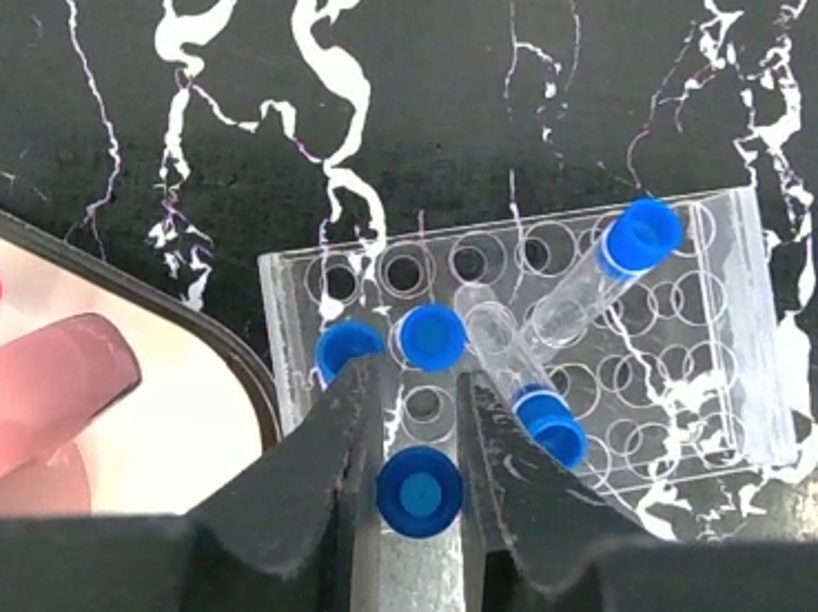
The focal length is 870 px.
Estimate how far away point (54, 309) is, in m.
0.24
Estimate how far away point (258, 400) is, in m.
0.24
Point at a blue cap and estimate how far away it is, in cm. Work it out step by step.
Pixel: (420, 482)
Edges: (420, 446), (420, 537)
Size in the image = 537 - 446 = 91 px
True size ≈ 1.2 cm
Distance = focal length * true size / size in the image = 870 * 1.2 / 91 = 11.5 cm
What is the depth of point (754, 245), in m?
0.23
